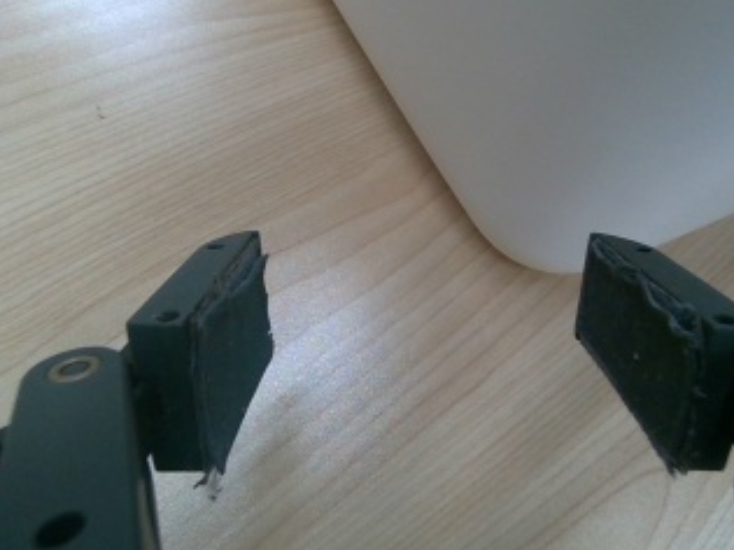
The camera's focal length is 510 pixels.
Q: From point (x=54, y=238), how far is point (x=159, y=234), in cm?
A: 3.1 cm
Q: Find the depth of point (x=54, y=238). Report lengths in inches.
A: 6.3 in
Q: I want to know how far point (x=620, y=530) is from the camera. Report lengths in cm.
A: 14.1 cm
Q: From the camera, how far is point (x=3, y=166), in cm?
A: 17.0 cm
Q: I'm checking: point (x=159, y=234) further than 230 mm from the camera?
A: no
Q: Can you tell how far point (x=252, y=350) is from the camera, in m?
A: 0.100 m
